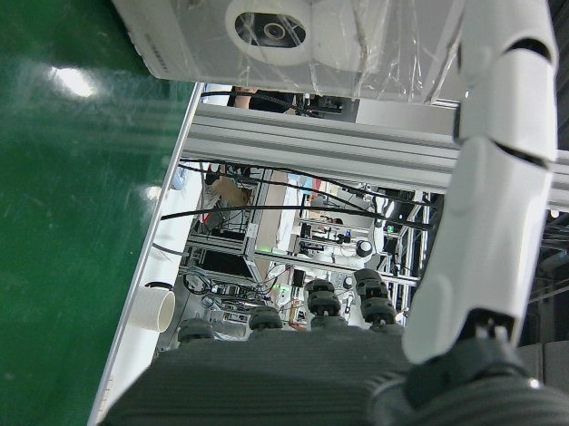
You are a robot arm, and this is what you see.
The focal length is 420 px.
- Between pixel x=208, y=158 and pixel x=103, y=57, what's closest to the camera?
1: pixel x=208, y=158 2: pixel x=103, y=57
- 2
- Say the depth of the box at x=294, y=41.
1: 27.1 in 2: 14.7 in 3: 4.3 in 4: 8.0 in
- 4
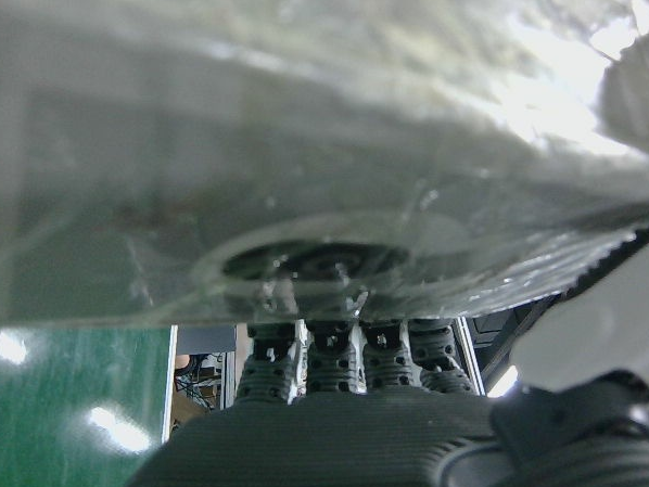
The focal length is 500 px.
- Say the depth of the box at x=310, y=145.
1: 1.1 in 2: 1.7 in 3: 2.7 in
- 3
